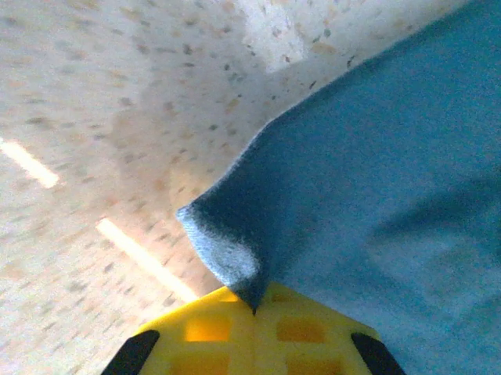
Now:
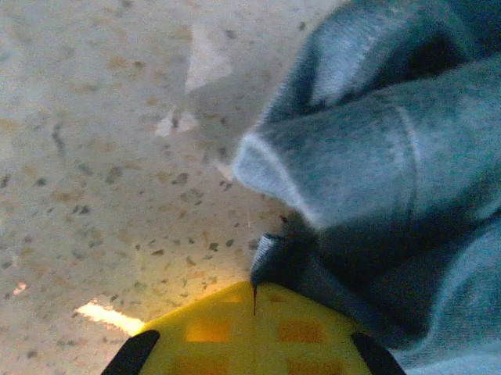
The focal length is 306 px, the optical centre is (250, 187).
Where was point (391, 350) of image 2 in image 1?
on the gripper
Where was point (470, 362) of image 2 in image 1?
out of view
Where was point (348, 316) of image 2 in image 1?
on the gripper
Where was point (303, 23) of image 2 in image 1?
out of view
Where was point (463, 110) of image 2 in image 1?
out of view
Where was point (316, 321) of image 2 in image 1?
on the gripper
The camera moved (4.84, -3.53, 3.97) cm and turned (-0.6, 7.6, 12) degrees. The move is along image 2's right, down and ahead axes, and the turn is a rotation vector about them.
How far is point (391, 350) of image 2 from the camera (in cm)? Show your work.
In image 1: it moves with the camera, so can't triangulate
Depth ≈ 6.5 cm
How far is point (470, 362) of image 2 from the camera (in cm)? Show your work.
In image 1: out of view, so can't triangulate
Depth ≈ 7.6 cm
